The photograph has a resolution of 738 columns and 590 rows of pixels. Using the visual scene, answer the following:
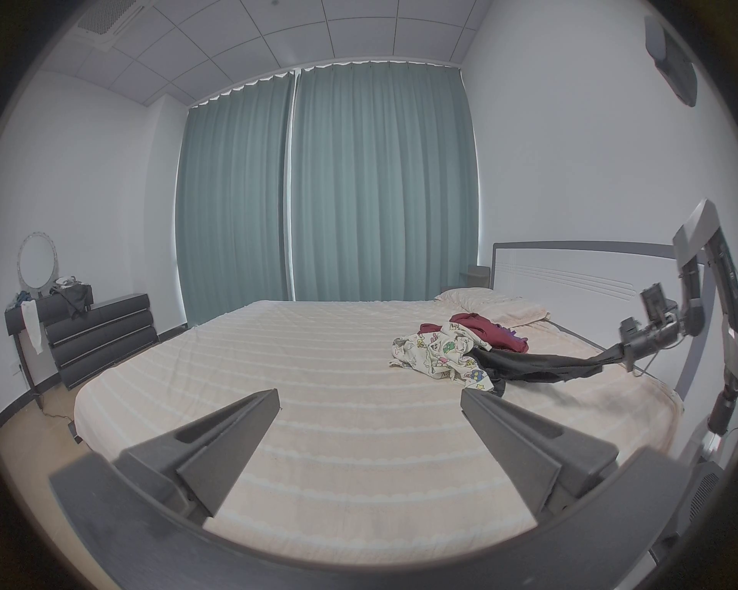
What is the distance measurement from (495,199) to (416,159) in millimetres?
789

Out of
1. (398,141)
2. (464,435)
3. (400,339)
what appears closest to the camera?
(464,435)

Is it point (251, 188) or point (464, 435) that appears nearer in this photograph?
point (464, 435)

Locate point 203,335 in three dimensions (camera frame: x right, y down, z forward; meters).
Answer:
(-0.863, 0.211, 0.849)

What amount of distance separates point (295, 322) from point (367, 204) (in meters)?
1.210

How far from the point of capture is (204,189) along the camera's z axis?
1.660 meters

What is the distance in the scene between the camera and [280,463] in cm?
28.7

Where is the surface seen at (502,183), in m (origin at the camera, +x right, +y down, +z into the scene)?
(1.033, -0.861, 1.227)

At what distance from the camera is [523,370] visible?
45.9 centimetres

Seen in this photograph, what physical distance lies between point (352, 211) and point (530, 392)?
1.746m

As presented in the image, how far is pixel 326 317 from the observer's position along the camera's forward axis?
117.6 centimetres

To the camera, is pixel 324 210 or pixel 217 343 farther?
pixel 324 210

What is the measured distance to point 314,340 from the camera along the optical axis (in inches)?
33.44

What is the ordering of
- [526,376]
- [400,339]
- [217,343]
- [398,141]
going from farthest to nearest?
1. [398,141]
2. [217,343]
3. [400,339]
4. [526,376]

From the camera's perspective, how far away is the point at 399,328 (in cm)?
96.7

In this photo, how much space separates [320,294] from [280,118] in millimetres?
1873

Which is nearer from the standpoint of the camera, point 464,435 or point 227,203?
point 464,435

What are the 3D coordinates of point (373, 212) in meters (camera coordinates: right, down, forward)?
(0.043, -0.741, 1.707)

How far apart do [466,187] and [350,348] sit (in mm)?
1808

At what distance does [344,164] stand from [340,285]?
1.134 m

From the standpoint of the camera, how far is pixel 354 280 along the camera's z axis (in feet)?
6.028

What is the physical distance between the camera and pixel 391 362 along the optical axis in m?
0.632

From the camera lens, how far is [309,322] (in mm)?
1078
